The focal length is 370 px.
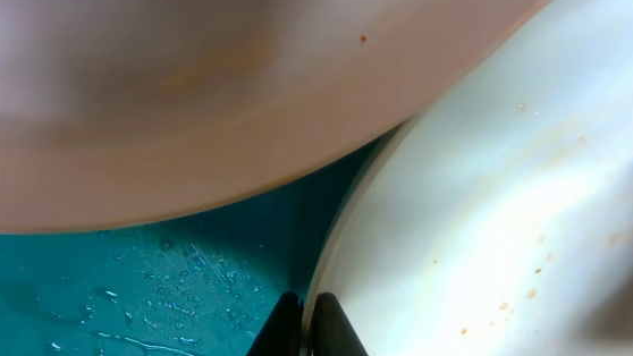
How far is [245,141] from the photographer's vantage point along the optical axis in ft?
0.225

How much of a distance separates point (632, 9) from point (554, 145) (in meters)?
0.032

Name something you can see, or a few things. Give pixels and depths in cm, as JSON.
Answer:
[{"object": "tray floor", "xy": [112, 305], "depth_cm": 9.5}]

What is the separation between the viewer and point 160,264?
0.302 feet

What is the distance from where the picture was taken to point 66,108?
0.228ft

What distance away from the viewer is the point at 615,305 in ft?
0.393

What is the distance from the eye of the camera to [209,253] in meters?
0.093

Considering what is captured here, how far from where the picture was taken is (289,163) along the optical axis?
6.5 centimetres

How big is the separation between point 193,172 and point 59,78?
1.26 inches

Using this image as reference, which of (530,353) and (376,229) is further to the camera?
(530,353)

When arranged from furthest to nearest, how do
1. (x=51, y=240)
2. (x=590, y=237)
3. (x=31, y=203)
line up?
(x=590, y=237)
(x=51, y=240)
(x=31, y=203)

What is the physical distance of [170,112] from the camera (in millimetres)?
72

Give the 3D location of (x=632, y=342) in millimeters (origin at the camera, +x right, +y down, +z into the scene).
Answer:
(110, 58, 130)

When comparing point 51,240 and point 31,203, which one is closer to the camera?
point 31,203

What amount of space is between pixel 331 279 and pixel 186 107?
2.23 inches

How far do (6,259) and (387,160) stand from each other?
0.093 meters

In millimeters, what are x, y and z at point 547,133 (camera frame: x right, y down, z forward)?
(56, -11, 90)

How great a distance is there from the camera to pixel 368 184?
88 mm
